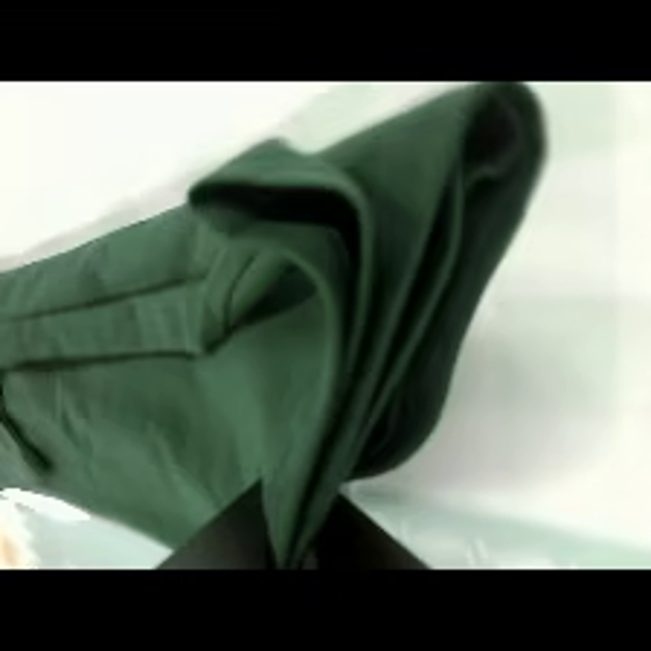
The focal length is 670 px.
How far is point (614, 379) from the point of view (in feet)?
0.695

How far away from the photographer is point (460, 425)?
255 millimetres

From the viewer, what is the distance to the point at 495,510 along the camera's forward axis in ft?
0.830

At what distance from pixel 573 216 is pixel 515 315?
3.8 cm

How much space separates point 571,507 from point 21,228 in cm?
36.7

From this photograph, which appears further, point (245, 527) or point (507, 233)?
point (507, 233)

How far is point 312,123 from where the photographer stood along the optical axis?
266 millimetres

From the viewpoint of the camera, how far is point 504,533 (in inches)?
9.92

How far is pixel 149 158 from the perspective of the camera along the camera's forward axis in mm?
336

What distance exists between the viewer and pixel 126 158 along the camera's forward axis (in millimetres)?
349

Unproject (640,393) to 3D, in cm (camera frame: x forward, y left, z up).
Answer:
(20.8, -11.1, -1.0)

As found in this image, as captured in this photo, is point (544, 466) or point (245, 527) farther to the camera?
point (544, 466)

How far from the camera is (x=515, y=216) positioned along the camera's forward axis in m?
0.222

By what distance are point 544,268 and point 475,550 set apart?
114mm

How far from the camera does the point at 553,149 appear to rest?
208mm

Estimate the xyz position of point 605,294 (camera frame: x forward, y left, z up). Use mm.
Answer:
(206, -100, 21)

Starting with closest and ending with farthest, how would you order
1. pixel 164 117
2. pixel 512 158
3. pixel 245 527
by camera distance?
pixel 245 527 → pixel 512 158 → pixel 164 117

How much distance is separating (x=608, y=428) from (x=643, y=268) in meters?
0.053

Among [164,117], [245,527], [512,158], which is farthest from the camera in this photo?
[164,117]

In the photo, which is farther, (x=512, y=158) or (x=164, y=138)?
(x=164, y=138)

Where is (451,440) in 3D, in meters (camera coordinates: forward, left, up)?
(0.259, -0.066, -0.031)

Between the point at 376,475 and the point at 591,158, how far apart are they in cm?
15.0
